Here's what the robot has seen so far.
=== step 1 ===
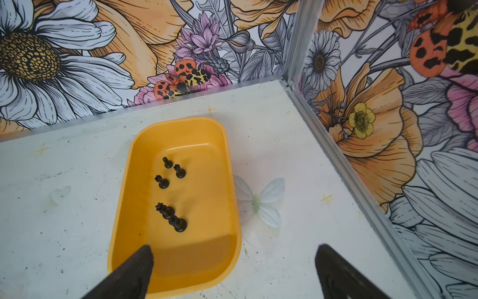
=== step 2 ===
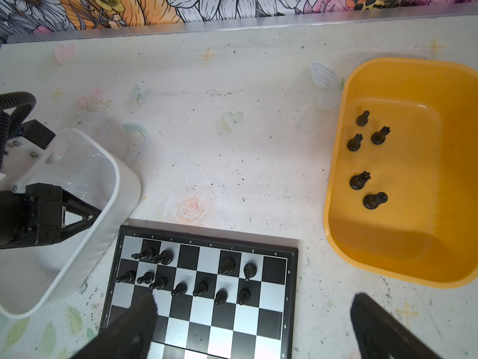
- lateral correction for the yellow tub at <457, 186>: Right.
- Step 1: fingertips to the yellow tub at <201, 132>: 10.3 in.
